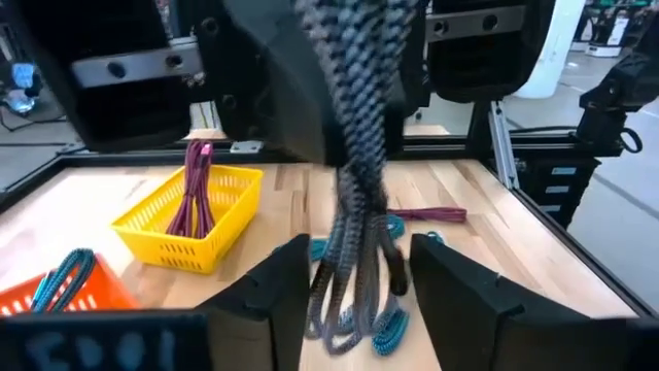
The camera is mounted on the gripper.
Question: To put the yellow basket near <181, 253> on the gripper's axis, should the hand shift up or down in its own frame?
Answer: Shift down.

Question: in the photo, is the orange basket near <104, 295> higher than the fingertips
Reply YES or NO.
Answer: NO.

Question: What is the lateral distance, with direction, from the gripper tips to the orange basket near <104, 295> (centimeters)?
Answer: About 21 cm to the left, I think.

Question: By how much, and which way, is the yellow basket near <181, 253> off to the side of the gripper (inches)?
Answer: Best guess: 7 in to the left.

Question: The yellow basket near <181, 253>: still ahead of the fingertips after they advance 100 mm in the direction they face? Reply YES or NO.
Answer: YES

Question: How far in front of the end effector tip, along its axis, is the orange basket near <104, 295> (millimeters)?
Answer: 144 mm along the approach axis.

